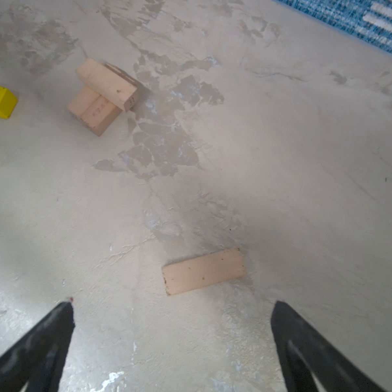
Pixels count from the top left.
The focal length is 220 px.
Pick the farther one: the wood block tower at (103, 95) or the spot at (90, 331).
wood block tower at (103, 95)

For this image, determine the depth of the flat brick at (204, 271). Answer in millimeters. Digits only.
203

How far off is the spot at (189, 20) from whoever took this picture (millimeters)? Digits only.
313

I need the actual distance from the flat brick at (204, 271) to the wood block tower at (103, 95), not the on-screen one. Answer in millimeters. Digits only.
211

